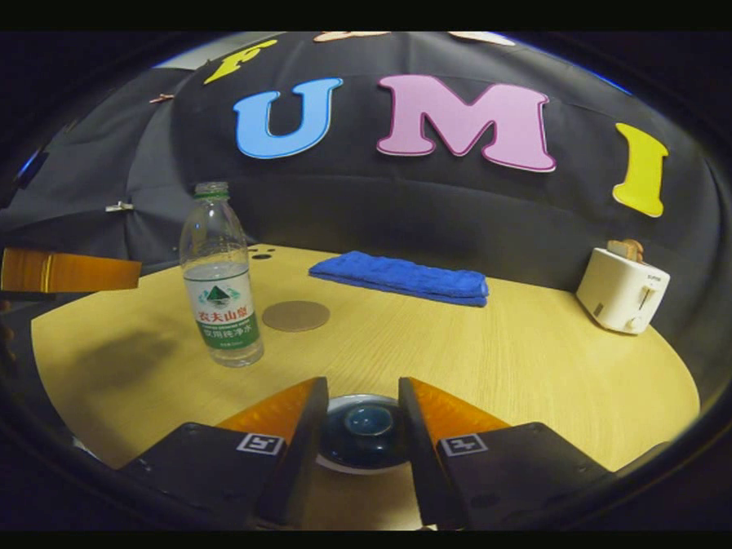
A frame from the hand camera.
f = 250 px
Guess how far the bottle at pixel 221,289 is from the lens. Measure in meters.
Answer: Depth: 0.188 meters.
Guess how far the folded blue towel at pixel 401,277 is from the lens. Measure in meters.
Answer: Depth: 0.488 meters.
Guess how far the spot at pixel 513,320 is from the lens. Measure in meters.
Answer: Depth: 0.361 meters.
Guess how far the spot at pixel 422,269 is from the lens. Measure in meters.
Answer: Depth: 0.537 meters.
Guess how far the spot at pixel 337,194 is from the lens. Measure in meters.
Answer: Depth: 0.589 meters.
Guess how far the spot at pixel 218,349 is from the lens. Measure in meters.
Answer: Depth: 0.208 meters.
